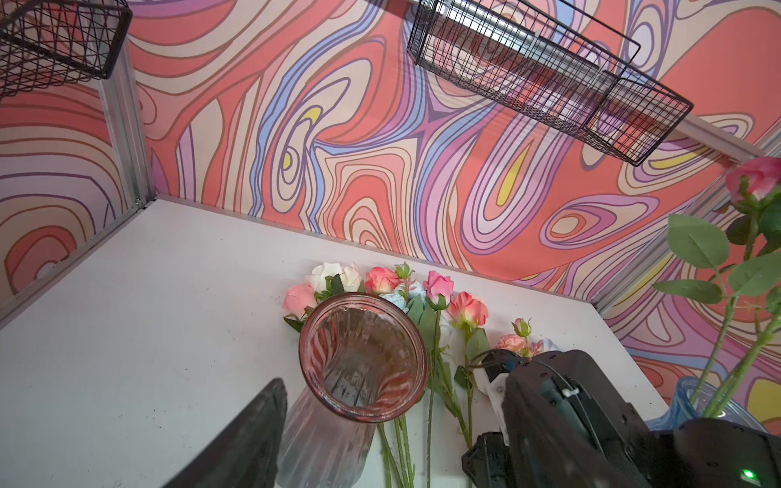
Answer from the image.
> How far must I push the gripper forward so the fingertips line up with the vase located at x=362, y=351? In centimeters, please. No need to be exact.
12 cm
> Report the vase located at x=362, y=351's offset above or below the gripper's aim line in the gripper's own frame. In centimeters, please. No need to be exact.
11 cm down
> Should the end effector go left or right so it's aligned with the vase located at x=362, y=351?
left
